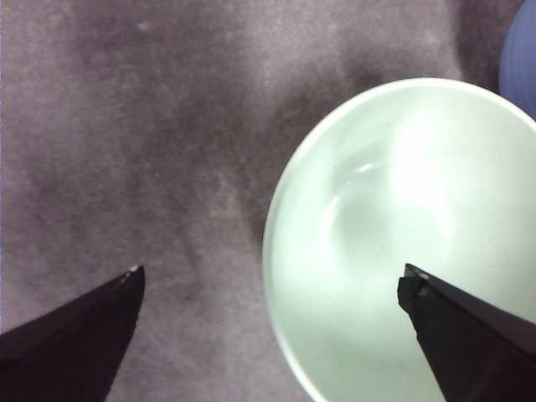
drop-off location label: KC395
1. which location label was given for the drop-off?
KC395
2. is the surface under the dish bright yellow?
No, it's a mottled dark greyish brown
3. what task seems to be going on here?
Probably handling or picking up dishware
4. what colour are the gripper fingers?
The gripper fingers are dark, close to black.
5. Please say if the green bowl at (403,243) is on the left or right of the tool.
right
